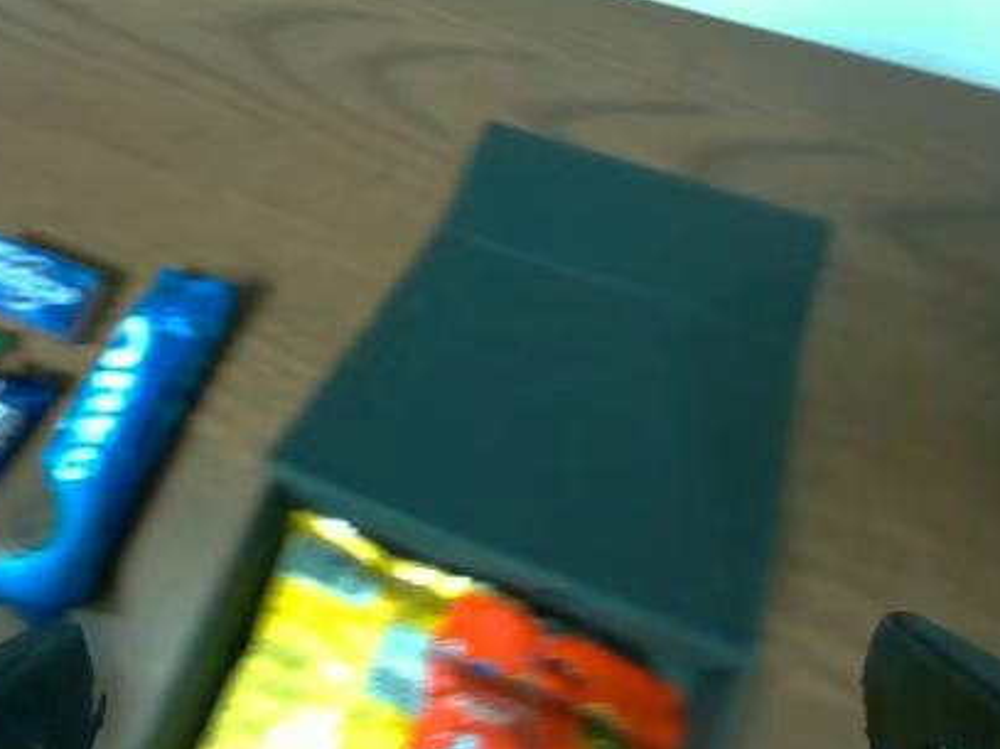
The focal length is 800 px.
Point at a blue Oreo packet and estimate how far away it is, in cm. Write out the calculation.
Location: (18, 278)
Edges: (17, 318), (43, 249)
Size in pixels = sqrt((43 - 17)^2 + (318 - 249)^2) = 74 px
Real size ≈ 4.0 cm
Depth = focal length * real size / size in pixels = 800 * 4.0 / 74 = 43.2 cm
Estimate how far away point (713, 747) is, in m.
0.337
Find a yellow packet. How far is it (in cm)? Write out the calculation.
Location: (303, 747)
Edges: (236, 669), (407, 743)
Size in pixels = sqrt((407 - 236)^2 + (743 - 669)^2) = 186 px
Real size ≈ 7.8 cm
Depth = focal length * real size / size in pixels = 800 * 7.8 / 186 = 33.5 cm
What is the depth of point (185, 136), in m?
0.474
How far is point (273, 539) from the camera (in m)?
0.345
